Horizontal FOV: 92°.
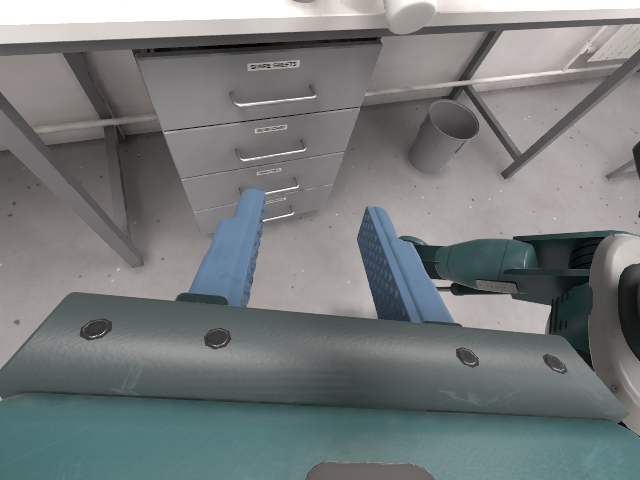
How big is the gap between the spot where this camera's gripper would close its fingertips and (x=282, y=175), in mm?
862

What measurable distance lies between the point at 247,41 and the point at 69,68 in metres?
0.927

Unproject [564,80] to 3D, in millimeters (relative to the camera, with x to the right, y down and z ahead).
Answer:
(1703, -1111, 2166)

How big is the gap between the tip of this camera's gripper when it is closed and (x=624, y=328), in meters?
0.484

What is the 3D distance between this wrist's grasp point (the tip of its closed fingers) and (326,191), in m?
1.035

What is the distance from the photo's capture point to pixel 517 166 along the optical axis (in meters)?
1.568

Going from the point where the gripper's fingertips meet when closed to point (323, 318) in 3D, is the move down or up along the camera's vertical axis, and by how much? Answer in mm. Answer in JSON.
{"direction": "down", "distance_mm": 28}

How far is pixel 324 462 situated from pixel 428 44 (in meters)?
1.826

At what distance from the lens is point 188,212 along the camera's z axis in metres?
1.256

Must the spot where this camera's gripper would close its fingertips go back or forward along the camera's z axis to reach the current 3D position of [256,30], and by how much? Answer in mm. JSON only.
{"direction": "forward", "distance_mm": 369}

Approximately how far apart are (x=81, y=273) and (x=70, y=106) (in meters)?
0.639

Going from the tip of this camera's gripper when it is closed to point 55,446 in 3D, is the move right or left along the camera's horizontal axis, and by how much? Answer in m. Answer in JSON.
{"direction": "left", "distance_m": 0.030}

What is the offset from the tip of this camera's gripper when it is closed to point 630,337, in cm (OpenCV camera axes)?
(39.7, 13.5, 24.2)

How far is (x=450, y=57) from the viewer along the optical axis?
1622 millimetres

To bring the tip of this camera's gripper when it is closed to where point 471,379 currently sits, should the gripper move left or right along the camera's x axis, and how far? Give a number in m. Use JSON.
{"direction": "right", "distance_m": 0.032}

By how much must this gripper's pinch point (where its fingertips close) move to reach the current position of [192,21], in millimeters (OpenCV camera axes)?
(-192, -323, 324)

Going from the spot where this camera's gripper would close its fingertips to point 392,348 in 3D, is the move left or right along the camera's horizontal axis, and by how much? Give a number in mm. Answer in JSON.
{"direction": "right", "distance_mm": 18}

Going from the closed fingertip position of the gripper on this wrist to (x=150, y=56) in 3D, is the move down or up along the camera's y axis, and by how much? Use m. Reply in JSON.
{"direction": "up", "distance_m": 0.309}

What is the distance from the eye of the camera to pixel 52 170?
0.640m

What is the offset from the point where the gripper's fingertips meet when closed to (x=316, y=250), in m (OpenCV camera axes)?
(-0.011, 0.055, 1.131)
